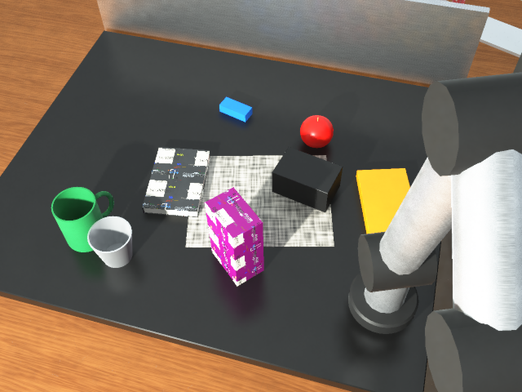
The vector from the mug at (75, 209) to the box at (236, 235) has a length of 1.3 feet.
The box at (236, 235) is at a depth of 3.4 feet.
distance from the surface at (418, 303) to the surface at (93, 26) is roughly 8.0 feet
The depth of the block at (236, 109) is 4.7 feet.
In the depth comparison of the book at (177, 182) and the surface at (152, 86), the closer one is the book at (177, 182).
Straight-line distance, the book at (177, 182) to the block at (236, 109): 0.8 feet.
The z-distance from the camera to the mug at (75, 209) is 4.0 feet.
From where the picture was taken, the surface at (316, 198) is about 4.1 feet away.
